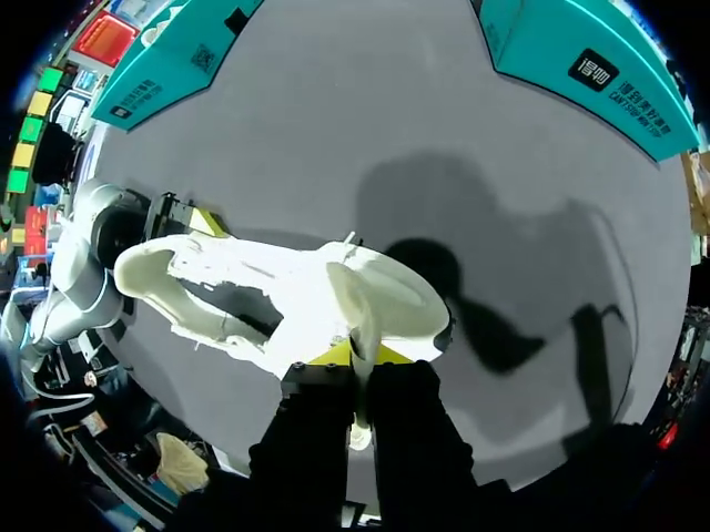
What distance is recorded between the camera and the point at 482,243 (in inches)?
7.25

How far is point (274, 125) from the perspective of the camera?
0.718 ft

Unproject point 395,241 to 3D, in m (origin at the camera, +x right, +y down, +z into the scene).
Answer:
(0.030, -0.012, 0.198)

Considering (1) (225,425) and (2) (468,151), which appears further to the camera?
(1) (225,425)

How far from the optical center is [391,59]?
19.3 cm

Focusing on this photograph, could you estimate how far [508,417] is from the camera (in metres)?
0.175

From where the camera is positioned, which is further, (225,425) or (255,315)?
(225,425)

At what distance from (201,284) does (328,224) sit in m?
0.144

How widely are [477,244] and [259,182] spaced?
22.1cm

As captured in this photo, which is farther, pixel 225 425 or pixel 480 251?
pixel 225 425

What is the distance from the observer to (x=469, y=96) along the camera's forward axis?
18.0 cm

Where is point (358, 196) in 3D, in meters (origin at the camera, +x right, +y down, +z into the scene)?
(-0.001, -0.052, 0.204)

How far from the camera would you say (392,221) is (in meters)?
0.198

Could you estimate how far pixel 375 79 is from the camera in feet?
0.648

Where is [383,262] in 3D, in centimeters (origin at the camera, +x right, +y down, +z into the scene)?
(1.7, 0.5, 16.9)

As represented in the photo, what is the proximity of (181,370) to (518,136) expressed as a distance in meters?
0.542

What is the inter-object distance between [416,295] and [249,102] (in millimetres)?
292

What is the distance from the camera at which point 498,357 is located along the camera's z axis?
18.1 cm

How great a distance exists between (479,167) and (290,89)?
8.81 inches

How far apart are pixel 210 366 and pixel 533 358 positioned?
1.266 feet

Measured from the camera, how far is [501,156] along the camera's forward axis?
17.7 centimetres
